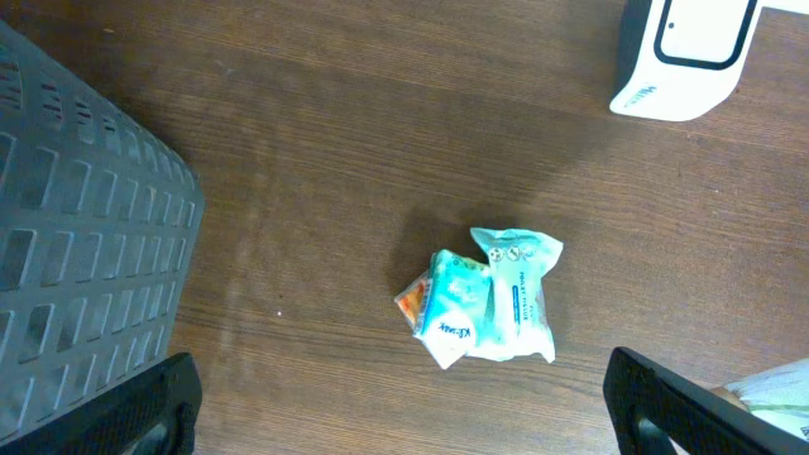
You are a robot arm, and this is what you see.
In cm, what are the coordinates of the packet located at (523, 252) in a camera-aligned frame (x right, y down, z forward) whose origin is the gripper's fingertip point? (10.3, -1.3, 25.6)
